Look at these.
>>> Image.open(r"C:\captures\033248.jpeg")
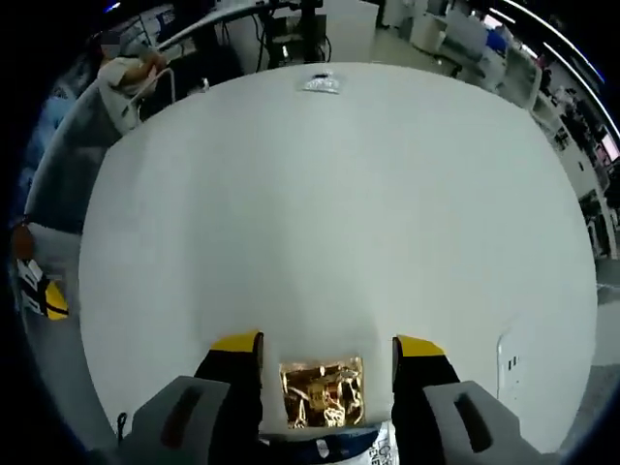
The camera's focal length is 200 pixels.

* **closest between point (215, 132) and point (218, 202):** Point (218, 202).
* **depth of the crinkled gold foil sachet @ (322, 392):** 12.7 centimeters.
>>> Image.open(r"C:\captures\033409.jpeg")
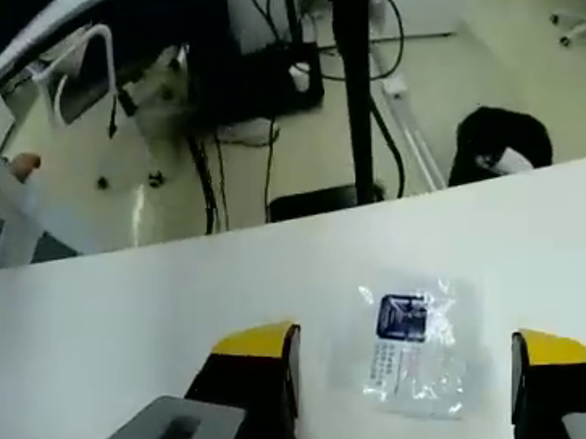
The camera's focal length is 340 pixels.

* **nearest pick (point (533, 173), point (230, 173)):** Point (533, 173).
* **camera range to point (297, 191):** 112.2 centimeters.
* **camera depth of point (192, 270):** 17.6 centimeters.
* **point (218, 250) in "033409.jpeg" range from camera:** 17.9 centimeters.
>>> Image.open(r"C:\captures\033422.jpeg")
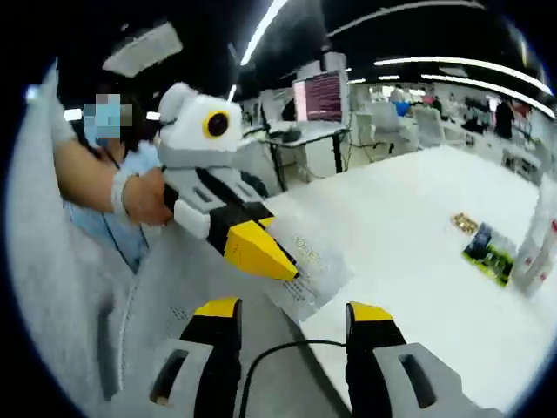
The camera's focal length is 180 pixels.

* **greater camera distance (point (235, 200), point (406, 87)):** Point (406, 87).
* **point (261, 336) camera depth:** 20.1 centimeters.
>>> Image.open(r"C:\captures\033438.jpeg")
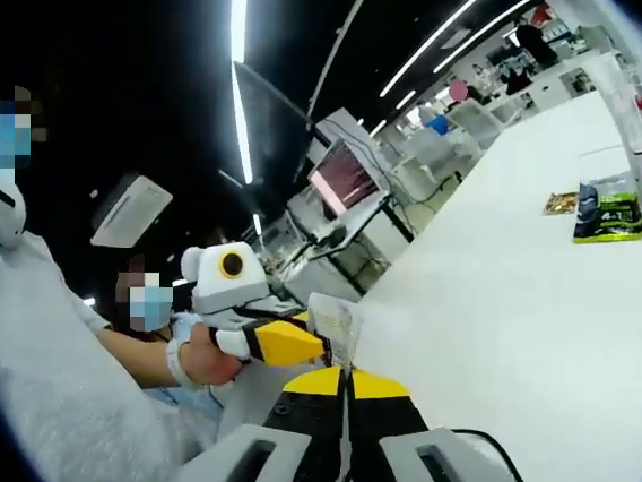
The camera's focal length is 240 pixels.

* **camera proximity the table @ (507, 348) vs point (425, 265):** The table @ (507, 348).
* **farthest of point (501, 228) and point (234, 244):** Point (501, 228).
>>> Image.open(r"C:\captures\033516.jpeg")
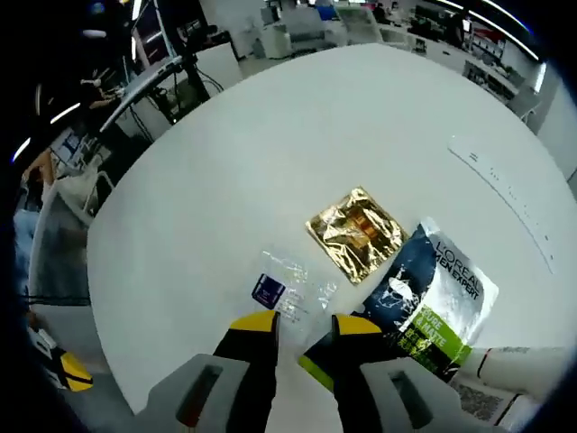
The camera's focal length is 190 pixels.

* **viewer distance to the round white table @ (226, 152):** 21.9 centimeters.
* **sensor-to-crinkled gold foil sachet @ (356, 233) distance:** 15.2 centimeters.
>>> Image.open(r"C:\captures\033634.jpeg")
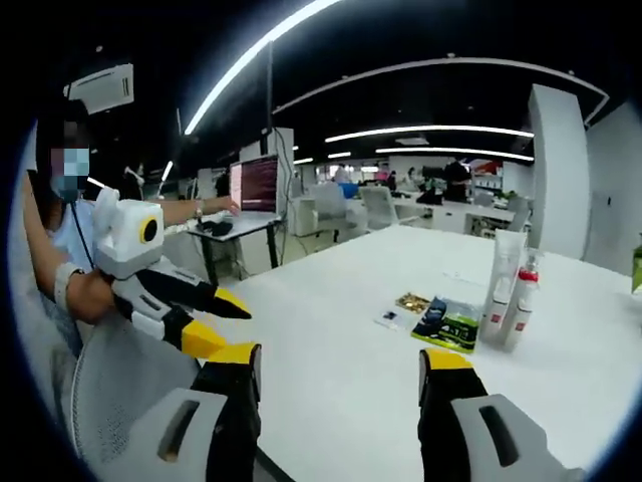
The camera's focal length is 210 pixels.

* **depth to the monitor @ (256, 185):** 74.8 centimeters.
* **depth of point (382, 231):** 106.4 centimeters.
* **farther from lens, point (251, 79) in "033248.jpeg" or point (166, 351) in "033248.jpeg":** Point (251, 79) in "033248.jpeg".
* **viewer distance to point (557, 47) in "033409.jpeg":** 123.6 centimeters.
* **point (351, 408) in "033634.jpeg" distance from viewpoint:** 20.2 centimeters.
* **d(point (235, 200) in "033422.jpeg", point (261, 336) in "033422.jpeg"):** 17.7 centimeters.
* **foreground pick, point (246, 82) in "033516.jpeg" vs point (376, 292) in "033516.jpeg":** Point (376, 292) in "033516.jpeg".
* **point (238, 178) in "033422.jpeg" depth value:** 17.2 centimeters.
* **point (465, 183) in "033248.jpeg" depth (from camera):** 18.6 centimeters.
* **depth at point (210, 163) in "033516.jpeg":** 21.5 centimeters.
